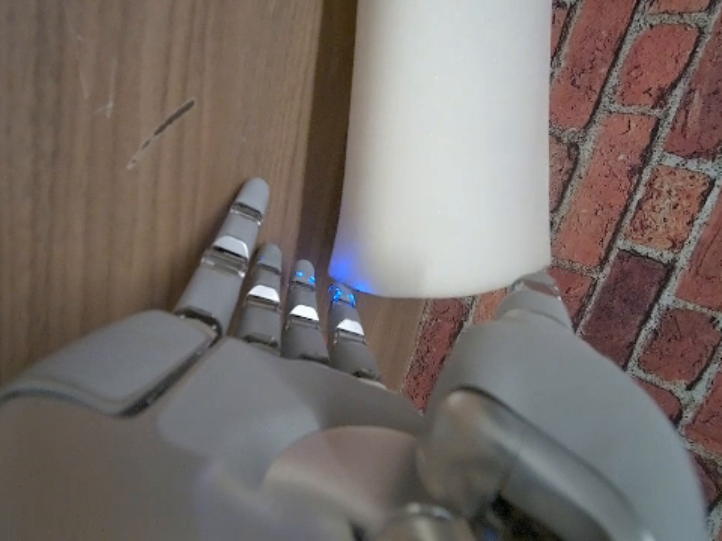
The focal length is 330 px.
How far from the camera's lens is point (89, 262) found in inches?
4.77

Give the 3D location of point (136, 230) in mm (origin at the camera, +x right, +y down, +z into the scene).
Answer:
(-91, -15, 132)

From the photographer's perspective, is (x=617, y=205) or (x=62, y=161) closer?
(x=62, y=161)

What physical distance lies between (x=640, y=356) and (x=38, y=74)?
582mm

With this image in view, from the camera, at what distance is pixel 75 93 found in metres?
0.105

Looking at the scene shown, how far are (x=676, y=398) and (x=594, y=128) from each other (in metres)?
0.327

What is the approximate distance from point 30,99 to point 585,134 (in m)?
0.543

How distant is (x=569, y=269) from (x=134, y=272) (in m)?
0.501

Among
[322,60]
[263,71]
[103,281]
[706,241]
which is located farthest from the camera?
[706,241]

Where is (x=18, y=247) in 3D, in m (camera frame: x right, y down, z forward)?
(-0.110, -0.007, 0.103)

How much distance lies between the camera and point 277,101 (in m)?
0.173

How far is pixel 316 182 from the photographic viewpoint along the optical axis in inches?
8.62

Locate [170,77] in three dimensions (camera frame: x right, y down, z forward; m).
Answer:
(-0.073, -0.068, 0.127)

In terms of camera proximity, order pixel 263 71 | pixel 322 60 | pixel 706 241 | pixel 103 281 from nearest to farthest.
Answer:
pixel 103 281
pixel 263 71
pixel 322 60
pixel 706 241

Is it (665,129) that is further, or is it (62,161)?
(665,129)

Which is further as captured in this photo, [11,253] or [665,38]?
[665,38]

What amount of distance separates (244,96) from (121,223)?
2.96 inches

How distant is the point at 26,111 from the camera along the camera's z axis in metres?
0.096

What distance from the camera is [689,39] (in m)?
0.409

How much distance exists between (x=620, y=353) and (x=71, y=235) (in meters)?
0.558

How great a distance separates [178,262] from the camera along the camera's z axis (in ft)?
0.499

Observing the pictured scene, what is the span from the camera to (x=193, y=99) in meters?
0.137

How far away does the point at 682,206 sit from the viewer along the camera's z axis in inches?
16.26
